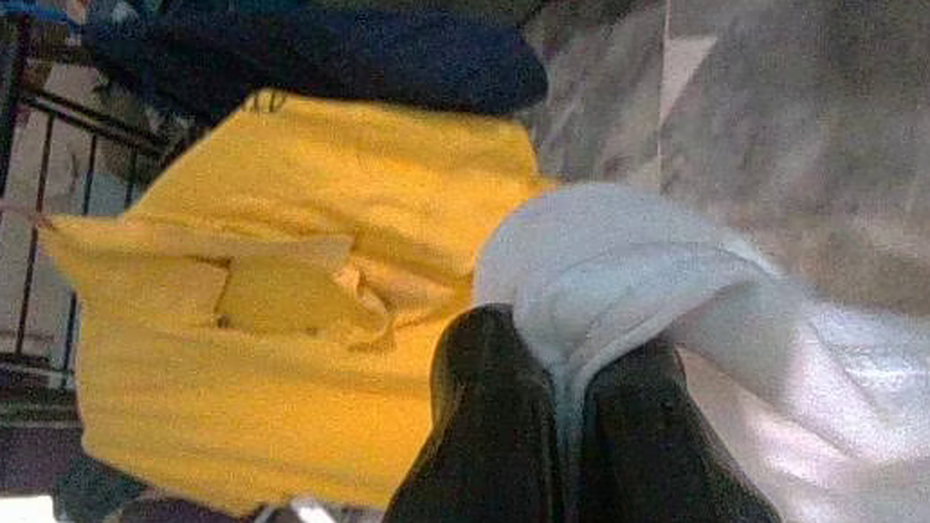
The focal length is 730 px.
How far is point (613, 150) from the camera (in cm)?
117.5
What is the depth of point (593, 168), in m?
1.204
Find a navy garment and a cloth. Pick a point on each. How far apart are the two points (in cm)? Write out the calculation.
Navy garment: pixel (197, 65), depth ≈ 62.6 cm
Cloth: pixel (273, 296), depth ≈ 66.1 cm
Difference in the image plane ≈ 20.6 cm
Depth difference = 66.1 − 62.6 = 3.5 cm
Total distance = √(difference in the image plane² + depth difference²) = √(20.6² + 3.5²) = 20.9 cm
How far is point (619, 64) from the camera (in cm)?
119.0
